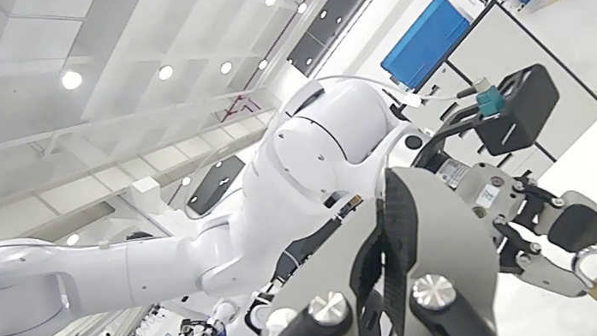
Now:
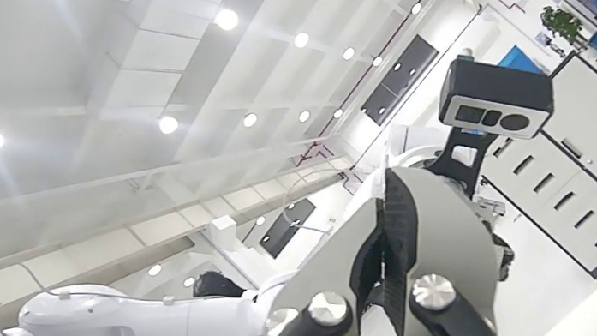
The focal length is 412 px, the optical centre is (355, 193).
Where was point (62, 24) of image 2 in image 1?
out of view
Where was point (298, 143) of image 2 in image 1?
[221, 97]
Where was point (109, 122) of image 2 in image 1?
[4, 77]
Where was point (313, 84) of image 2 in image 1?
[233, 32]
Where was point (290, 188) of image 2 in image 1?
[216, 145]
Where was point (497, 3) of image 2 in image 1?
out of view
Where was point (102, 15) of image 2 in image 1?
out of view
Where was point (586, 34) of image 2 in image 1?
out of view
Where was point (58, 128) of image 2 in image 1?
out of view
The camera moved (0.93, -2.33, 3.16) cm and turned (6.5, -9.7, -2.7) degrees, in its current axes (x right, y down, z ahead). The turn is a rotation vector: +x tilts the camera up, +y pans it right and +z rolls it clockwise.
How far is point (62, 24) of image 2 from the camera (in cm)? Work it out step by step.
Match in image 1: out of view, so can't triangulate
Estimated depth ≈ 295.4 cm
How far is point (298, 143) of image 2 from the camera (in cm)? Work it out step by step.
Match in image 1: (221, 97)
Lens distortion: small
With the camera's turn undone = (221, 97) rotated by (-6.5, 9.7, 2.7) degrees = (300, 144)
Disparity in x = 300 - 298 = 2 px, too small to triangulate
Estimated depth ≈ 653.4 cm
